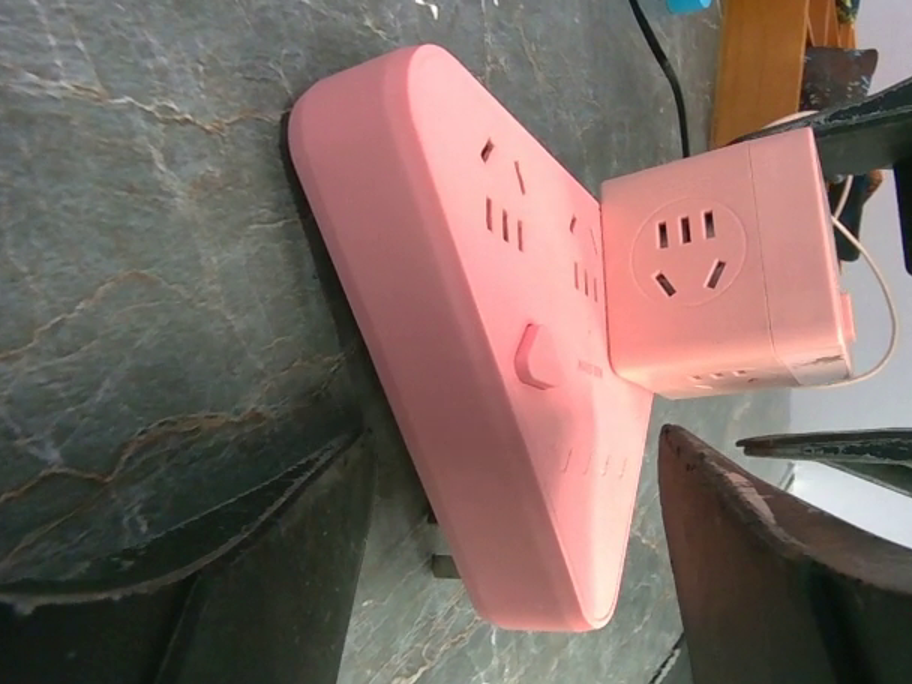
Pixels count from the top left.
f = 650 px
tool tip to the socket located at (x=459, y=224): 5.3 cm
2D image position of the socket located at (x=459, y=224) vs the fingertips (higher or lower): higher
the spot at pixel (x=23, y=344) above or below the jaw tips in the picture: above
